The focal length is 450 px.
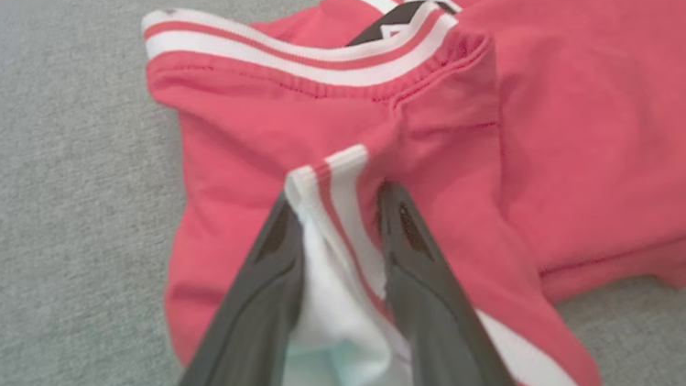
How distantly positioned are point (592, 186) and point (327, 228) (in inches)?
2.86

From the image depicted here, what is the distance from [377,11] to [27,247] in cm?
14.0

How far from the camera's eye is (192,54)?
0.12 metres

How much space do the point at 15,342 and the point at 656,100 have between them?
0.19 metres

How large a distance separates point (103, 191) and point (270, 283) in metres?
0.10

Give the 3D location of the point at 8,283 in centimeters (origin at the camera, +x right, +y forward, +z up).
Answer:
(-9.7, 12.9, -2.6)

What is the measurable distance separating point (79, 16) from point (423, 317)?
0.23m

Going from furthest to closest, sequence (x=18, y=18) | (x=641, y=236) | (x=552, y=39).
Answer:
(x=18, y=18), (x=552, y=39), (x=641, y=236)

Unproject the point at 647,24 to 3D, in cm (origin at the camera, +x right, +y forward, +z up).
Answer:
(10.9, 15.4, 6.0)

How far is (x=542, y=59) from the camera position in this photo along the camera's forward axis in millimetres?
131

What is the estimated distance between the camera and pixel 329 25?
168 mm

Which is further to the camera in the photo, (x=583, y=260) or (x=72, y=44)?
(x=72, y=44)

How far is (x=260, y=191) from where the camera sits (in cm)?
11.5

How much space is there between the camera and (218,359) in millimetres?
63

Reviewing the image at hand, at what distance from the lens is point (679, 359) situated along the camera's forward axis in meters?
0.12

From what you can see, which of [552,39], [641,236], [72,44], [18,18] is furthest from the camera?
[18,18]

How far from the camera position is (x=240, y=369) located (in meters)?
0.06

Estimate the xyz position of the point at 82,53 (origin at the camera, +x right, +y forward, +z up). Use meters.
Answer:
(-0.114, 0.190, 0.061)

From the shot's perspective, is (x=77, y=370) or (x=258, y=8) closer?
(x=77, y=370)

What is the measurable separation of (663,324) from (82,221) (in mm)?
173

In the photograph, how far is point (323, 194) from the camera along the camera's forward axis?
0.293 feet

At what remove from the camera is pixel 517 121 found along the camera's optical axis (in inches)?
4.93

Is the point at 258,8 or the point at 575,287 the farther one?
the point at 258,8
